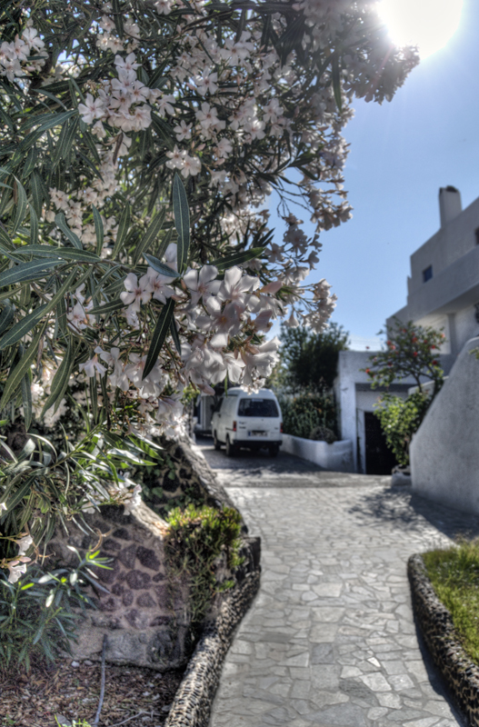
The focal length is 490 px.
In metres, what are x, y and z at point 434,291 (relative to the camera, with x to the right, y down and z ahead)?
(6.92, -2.57, 17.53)

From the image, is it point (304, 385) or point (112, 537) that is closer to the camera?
point (112, 537)

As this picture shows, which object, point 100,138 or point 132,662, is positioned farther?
point 132,662

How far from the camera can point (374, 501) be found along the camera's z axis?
9.09 metres

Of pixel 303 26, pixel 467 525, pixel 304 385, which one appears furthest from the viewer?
pixel 304 385

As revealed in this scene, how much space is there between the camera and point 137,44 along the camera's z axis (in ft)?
7.91

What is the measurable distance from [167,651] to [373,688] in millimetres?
1407

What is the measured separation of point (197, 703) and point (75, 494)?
1.35m

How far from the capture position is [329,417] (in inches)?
627

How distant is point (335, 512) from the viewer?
8.28 meters

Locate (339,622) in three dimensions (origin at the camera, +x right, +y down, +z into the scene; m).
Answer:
(0.87, 2.26, 4.30)

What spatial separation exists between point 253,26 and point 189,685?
3.84 metres

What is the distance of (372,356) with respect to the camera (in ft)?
38.0

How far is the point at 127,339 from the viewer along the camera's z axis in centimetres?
173

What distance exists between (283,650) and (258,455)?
12.2m

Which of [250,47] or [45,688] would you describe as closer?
[250,47]

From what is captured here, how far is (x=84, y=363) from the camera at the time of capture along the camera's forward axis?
1.80 m

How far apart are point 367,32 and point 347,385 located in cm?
1365

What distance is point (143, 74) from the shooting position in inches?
81.8

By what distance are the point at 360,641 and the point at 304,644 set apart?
464 mm

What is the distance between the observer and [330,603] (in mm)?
4656

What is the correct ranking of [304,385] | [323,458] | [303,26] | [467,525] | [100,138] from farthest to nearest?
[304,385]
[323,458]
[467,525]
[100,138]
[303,26]

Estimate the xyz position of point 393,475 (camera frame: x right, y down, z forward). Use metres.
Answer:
(3.37, 2.46, 10.82)
